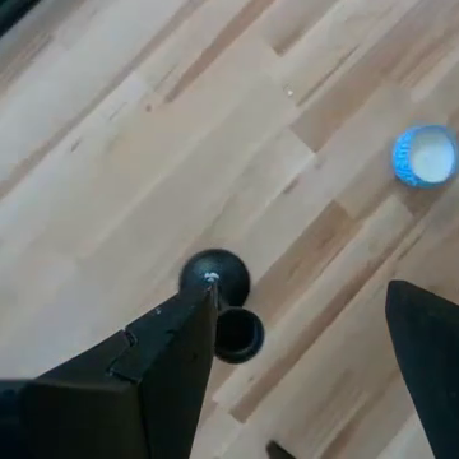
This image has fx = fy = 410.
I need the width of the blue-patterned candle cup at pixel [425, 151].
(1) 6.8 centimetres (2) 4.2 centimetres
(1) 6.8 centimetres
